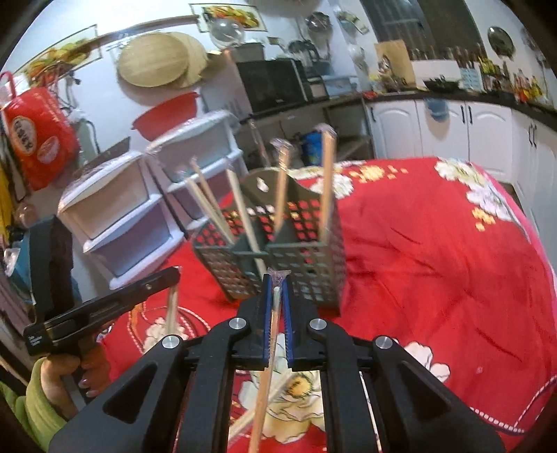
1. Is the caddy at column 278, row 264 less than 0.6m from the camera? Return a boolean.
true
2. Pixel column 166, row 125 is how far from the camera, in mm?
639
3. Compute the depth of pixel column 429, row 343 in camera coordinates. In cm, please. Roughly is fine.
15
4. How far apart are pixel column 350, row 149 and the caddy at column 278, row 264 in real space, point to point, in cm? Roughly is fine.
135
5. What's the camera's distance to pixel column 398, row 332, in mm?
182
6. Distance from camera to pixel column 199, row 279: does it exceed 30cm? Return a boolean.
true
